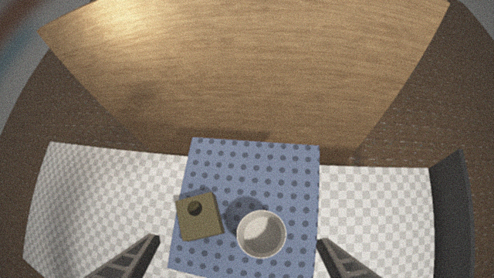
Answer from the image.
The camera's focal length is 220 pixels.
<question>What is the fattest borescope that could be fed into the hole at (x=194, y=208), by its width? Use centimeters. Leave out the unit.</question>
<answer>3.6</answer>
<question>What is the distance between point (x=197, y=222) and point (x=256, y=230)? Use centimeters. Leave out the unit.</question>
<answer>13.4</answer>
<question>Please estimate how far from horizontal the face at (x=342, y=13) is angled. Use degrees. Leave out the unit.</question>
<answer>90</answer>
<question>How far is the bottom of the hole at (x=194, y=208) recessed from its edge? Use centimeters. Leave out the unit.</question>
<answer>3.9</answer>
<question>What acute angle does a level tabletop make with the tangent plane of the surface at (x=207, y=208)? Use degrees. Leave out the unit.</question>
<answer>0</answer>
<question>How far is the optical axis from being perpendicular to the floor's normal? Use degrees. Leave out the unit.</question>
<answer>63</answer>
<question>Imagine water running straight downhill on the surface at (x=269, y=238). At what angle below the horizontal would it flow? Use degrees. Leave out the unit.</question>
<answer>0</answer>
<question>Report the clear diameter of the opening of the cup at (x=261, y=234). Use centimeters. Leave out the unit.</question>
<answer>9.2</answer>
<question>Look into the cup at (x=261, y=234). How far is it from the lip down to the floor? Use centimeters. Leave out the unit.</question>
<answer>9.0</answer>
